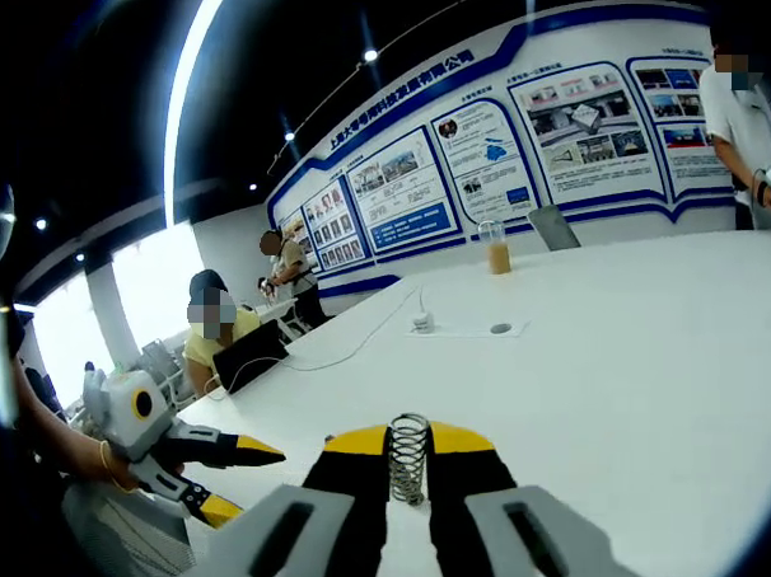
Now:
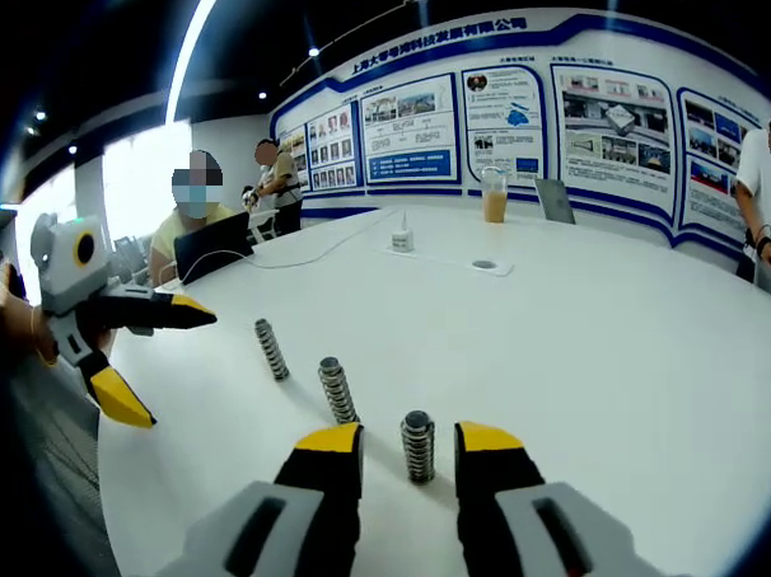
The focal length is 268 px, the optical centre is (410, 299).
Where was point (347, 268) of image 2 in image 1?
[382, 360]
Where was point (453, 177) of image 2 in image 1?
[453, 227]
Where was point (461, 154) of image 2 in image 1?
[454, 203]
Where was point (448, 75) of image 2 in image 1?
[420, 129]
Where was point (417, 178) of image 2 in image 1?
[421, 237]
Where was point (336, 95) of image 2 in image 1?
[322, 174]
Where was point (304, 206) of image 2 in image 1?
[320, 287]
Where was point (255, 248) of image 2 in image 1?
[288, 348]
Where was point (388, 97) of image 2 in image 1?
[371, 165]
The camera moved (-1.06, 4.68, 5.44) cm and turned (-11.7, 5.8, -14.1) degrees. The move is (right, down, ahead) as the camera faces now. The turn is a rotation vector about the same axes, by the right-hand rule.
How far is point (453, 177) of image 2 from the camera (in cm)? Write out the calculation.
Same point in image 1: (453, 227)
Lens distortion: too large to triangulate
Depth ~ 217.3 cm
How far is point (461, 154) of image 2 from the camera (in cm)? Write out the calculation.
Same point in image 1: (454, 203)
Lens distortion: too large to triangulate
Depth ~ 202.7 cm
